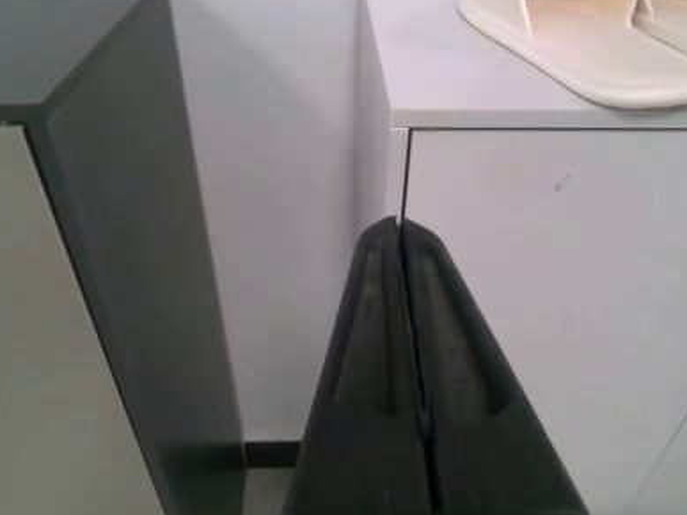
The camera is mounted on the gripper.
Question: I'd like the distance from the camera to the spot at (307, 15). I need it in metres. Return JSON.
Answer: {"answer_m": 0.518}

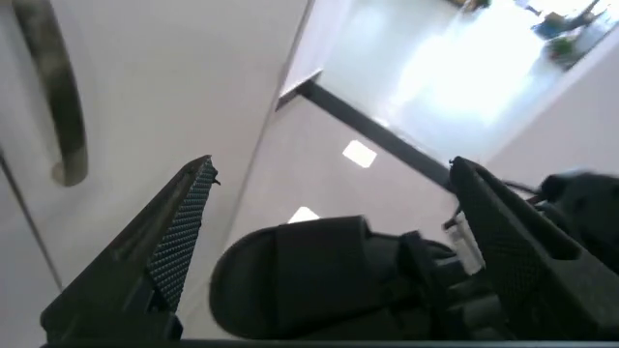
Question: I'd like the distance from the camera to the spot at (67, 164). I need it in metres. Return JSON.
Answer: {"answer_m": 0.150}

